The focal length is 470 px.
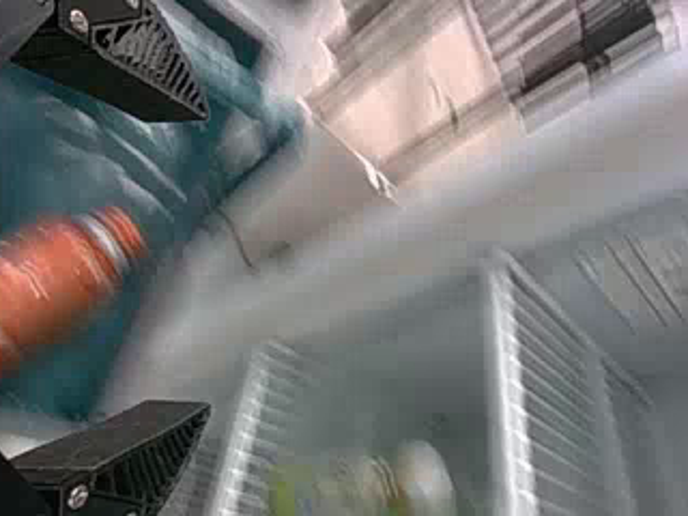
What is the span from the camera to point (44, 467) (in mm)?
119

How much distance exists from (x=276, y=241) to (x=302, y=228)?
0.108 metres

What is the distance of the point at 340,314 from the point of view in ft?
1.544

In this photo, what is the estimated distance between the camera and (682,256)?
33.7 cm

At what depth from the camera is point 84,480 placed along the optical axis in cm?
11.5

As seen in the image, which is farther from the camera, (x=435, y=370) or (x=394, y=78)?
(x=394, y=78)

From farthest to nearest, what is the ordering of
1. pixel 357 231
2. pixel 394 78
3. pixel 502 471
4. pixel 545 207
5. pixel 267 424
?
pixel 394 78
pixel 267 424
pixel 357 231
pixel 545 207
pixel 502 471

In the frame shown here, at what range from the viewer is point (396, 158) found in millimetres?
1453

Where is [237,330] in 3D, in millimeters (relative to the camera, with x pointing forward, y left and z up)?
(529, 117, -80)

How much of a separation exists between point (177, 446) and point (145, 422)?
0.043 ft

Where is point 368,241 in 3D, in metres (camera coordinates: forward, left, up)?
(0.387, -0.021, 0.013)

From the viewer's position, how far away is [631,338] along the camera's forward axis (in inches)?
17.14

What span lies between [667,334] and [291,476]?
1.262ft

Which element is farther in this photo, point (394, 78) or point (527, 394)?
point (394, 78)

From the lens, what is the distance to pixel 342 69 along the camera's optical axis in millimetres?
1431

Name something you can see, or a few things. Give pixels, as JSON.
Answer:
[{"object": "orange-capped bottle", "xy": [54, 280]}, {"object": "basket", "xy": [78, 151]}]

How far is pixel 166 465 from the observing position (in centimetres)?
15.3

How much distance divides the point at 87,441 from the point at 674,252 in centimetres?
38.4
